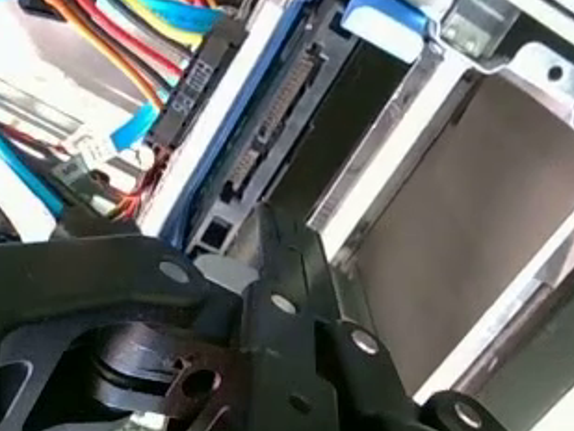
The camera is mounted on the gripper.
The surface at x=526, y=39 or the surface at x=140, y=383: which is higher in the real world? The surface at x=140, y=383.
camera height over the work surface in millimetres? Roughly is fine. Approximately 316 mm.
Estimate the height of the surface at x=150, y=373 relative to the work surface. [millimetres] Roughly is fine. Approximately 224 mm.
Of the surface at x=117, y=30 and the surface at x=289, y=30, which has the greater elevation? The surface at x=117, y=30.
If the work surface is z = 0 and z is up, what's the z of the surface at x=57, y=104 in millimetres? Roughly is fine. Approximately 0 mm.
